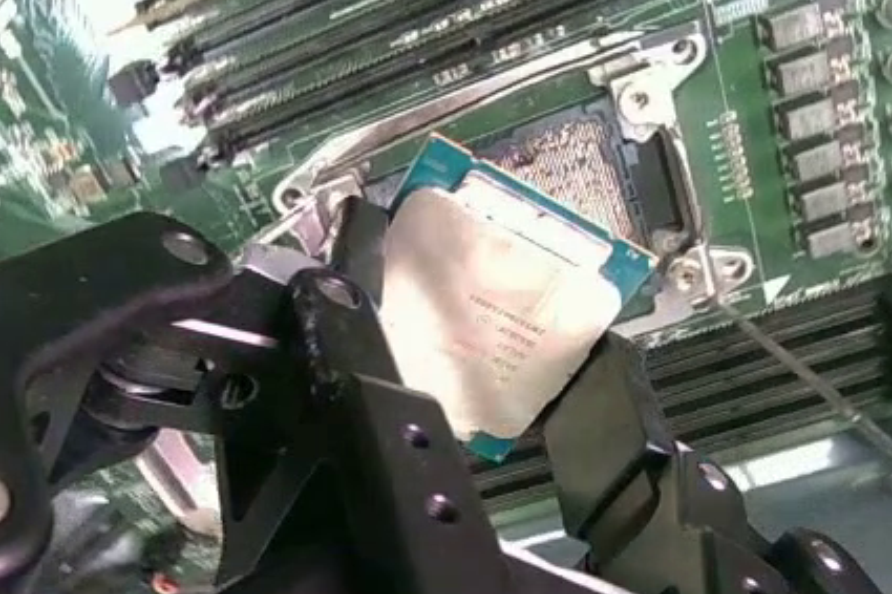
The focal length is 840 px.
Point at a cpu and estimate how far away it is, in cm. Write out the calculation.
Position in the image: (492, 322)
Opposite edges: (385, 252), (580, 363)
Span in pixels = √((580 - 385)² + (363 - 252)²) = 224 px
Actual span ≈ 4.2 cm
Depth = focal length × actual span / span in pixels = 840 × 4.2 / 224 = 15.8 cm
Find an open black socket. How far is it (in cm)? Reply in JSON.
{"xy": [597, 137], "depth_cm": 18.7}
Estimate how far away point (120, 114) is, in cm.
19.0
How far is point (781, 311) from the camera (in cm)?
21.3
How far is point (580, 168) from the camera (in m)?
0.191
